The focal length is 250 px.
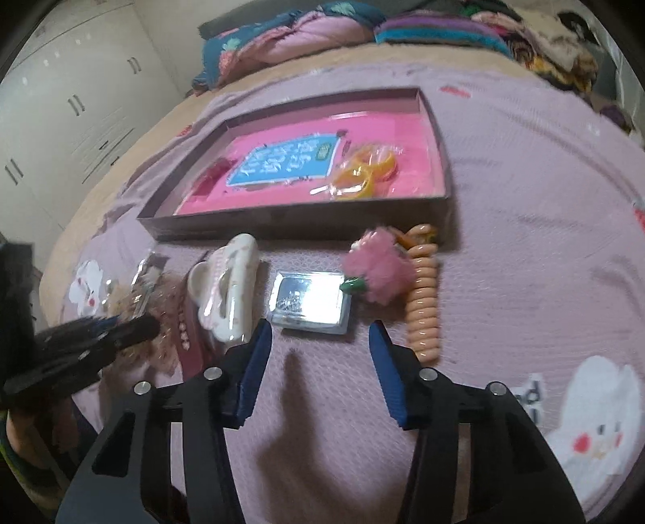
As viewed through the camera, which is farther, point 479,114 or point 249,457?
point 479,114

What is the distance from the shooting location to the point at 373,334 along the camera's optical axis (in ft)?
0.364

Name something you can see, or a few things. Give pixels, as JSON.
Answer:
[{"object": "peach spiral hair tie", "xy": [421, 290]}]

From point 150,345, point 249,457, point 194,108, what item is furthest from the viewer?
point 194,108

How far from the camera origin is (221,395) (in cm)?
6.9

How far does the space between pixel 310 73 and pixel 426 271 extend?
0.607m

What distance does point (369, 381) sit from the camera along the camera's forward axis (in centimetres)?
11.6

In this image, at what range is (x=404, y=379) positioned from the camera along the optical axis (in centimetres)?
7.4

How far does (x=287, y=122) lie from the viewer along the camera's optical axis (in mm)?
321

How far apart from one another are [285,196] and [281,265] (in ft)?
0.249

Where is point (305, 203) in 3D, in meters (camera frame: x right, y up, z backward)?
(-0.009, 0.037, -0.147)

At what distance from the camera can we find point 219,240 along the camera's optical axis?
207 millimetres

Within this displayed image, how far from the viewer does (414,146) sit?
0.216 metres

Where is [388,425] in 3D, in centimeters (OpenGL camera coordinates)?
(3.3, -7.9, -10.1)

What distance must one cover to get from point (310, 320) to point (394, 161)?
0.151 metres

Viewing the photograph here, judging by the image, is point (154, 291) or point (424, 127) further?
point (424, 127)

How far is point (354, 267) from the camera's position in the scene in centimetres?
12.5

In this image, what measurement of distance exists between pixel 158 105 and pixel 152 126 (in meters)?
0.276
